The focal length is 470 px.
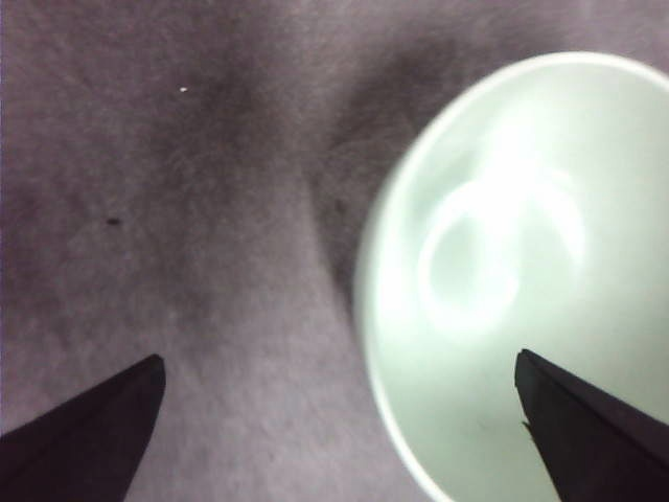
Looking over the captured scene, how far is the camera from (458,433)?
15.3cm

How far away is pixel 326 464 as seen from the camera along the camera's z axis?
0.569ft

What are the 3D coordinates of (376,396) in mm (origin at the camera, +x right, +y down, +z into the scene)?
(9, 36, 118)

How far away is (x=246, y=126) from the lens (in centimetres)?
16.1

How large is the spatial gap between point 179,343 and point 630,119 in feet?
0.54

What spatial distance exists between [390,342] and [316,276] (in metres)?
0.04

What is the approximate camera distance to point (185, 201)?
0.515ft

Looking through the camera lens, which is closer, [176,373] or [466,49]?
[176,373]

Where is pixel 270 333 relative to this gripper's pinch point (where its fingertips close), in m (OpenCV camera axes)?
(-0.026, -0.001, 0.043)

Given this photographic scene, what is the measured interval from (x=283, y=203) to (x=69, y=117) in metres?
0.07

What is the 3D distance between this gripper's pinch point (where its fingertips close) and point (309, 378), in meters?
0.05

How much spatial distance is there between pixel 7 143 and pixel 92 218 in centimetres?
3.2

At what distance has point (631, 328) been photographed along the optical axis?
0.604 ft

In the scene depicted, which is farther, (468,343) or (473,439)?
(468,343)

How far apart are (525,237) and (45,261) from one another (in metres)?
0.17

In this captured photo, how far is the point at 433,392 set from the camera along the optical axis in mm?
158

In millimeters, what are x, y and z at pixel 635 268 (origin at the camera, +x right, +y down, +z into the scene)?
(113, 6, 184)

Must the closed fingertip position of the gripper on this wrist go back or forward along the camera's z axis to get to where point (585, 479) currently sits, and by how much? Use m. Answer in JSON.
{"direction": "back", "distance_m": 0.031}

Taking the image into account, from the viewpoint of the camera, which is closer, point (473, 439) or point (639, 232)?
point (473, 439)

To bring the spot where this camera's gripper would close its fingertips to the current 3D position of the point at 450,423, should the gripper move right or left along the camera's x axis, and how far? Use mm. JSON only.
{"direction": "right", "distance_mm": 34}

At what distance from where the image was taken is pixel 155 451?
0.517 ft

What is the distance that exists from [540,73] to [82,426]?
13.6 cm

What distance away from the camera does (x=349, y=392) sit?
0.17 meters

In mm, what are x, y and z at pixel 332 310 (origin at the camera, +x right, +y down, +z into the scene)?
(-3, 21, 173)

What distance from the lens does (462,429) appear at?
0.16 metres
